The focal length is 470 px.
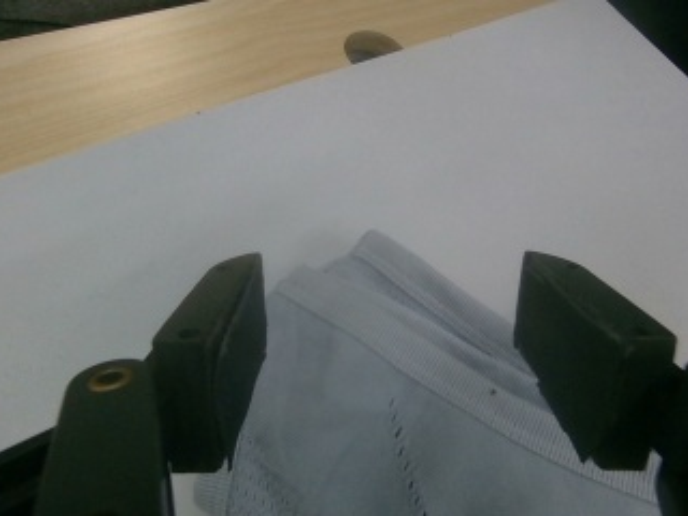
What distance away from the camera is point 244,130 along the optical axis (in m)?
0.25

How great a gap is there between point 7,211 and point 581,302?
0.723 ft

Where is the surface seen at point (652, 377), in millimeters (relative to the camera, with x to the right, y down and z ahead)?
(46, 18, 70)

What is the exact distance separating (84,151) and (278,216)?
9.6 cm

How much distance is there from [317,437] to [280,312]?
0.06 meters

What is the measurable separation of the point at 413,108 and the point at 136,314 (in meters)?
0.20

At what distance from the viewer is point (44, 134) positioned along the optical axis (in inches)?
9.49

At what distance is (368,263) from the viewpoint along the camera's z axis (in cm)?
23.0

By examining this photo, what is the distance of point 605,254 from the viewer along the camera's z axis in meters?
0.28

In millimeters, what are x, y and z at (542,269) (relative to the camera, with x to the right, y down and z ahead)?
(40, 2, 95)

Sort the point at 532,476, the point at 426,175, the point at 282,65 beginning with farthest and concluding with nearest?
the point at 282,65, the point at 426,175, the point at 532,476

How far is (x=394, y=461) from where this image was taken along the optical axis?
192 millimetres

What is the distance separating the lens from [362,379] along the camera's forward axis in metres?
0.21

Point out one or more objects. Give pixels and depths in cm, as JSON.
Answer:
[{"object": "ribbed hem", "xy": [428, 355], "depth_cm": 21.8}]

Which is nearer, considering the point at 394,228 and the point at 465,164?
the point at 394,228

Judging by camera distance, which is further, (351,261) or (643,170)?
(643,170)

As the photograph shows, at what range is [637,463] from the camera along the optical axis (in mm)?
72

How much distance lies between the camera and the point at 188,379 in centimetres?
7.0
